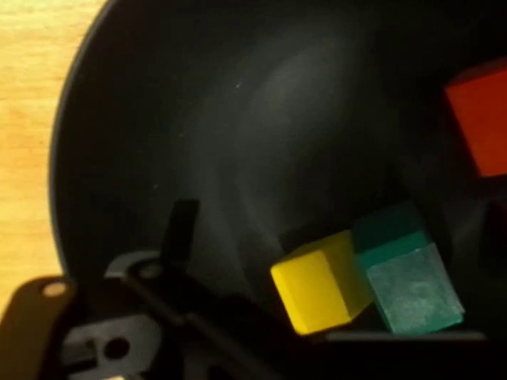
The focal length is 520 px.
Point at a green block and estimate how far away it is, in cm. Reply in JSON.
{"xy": [397, 257], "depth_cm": 16.0}
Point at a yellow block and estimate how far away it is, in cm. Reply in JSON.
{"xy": [322, 285], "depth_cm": 17.1}
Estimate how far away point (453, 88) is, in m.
0.157
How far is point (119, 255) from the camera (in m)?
0.172
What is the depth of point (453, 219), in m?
0.190
